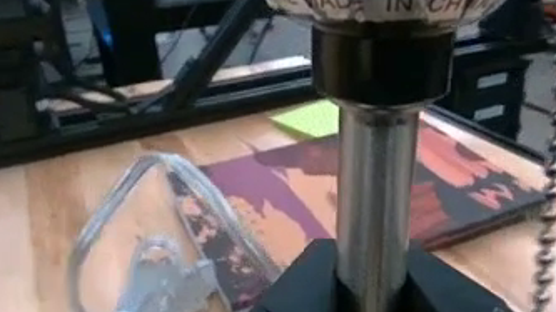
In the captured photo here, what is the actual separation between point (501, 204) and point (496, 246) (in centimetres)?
3.2

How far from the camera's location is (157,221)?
363 mm

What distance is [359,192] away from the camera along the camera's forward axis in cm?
7.7

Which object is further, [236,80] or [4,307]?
[236,80]

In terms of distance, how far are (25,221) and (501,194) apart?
0.317 metres

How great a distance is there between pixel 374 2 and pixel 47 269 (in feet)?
1.026

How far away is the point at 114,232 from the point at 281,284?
29.6 centimetres

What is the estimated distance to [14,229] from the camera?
1.206 feet

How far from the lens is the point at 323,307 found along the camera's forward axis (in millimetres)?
72

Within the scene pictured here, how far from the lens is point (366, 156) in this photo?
75 mm

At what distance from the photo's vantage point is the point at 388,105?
7.1 cm

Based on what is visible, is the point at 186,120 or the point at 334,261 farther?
the point at 186,120

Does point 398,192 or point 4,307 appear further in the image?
point 4,307

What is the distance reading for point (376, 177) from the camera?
0.076 m

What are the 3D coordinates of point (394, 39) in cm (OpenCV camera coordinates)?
(1.5, -1.5, 6.8)

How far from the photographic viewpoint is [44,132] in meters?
0.478

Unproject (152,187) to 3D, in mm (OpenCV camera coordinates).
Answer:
(-91, 23, 404)

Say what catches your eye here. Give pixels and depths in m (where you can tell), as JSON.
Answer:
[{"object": "coiled white cord", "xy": [142, 266]}, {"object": "silvery lamp stem", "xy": [366, 249], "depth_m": 0.078}]
